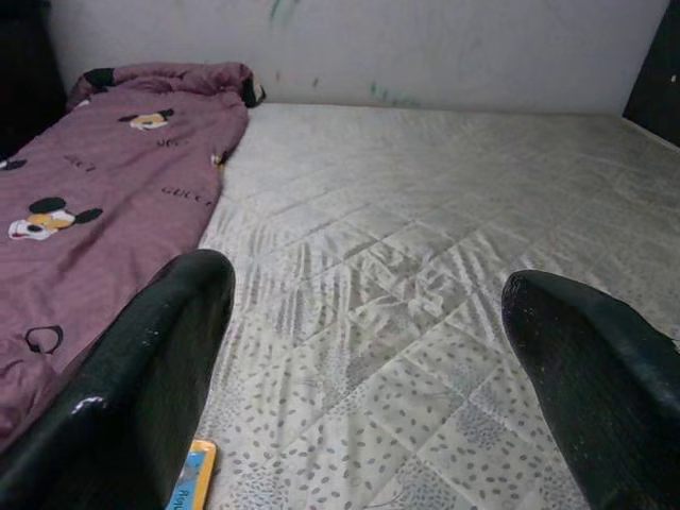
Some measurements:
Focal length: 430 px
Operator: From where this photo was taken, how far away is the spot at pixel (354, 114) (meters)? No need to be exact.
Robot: 1.32
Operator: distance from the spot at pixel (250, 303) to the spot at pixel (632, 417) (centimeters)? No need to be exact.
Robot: 57
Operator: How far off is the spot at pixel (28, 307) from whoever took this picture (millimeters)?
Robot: 526
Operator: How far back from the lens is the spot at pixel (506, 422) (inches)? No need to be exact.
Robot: 18
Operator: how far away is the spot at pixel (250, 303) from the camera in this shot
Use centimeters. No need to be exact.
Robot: 60
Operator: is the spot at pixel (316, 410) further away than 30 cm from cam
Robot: yes
